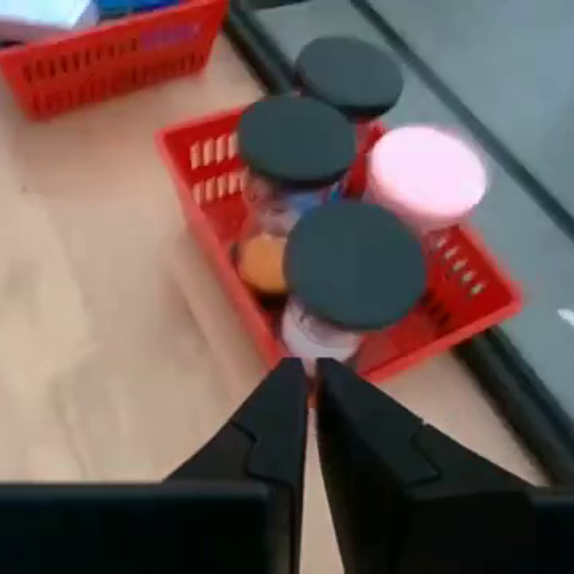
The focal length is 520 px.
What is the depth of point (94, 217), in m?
0.278
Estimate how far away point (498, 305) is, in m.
0.219
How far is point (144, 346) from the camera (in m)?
0.245
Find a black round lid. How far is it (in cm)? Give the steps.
Pixel: (353, 255)
Edge pixels: (284, 266), (423, 266)
Apparent size = 423 - 284 = 139 px
Actual size: about 4.4 cm
Depth = focal length * actual size / apparent size = 520 * 4.4 / 139 = 16.5 cm
